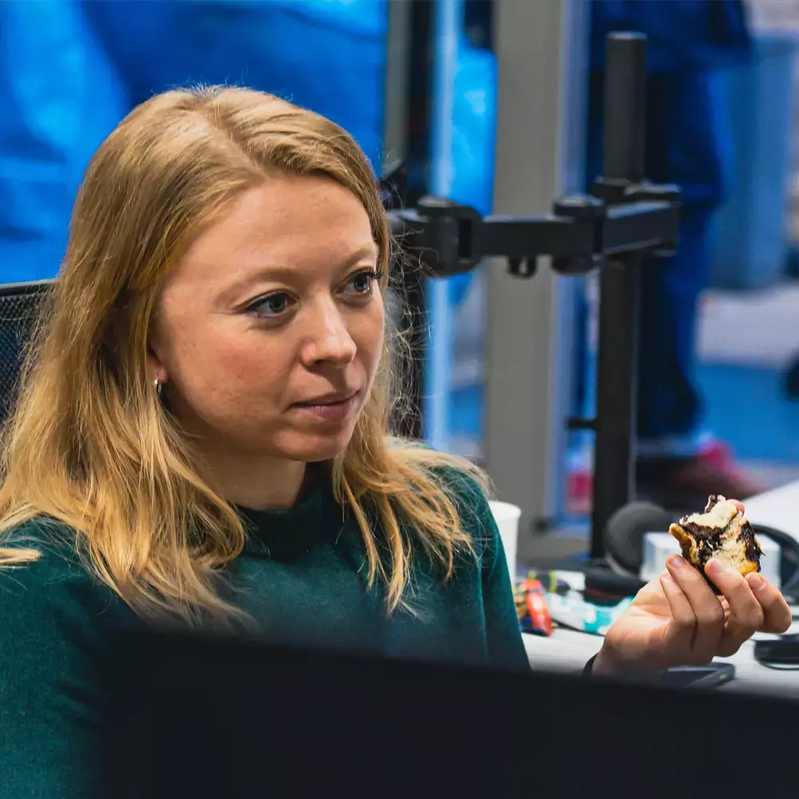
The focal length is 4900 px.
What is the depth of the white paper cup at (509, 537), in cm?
342.6
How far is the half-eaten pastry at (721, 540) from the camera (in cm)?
305.6
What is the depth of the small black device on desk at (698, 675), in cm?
325.9
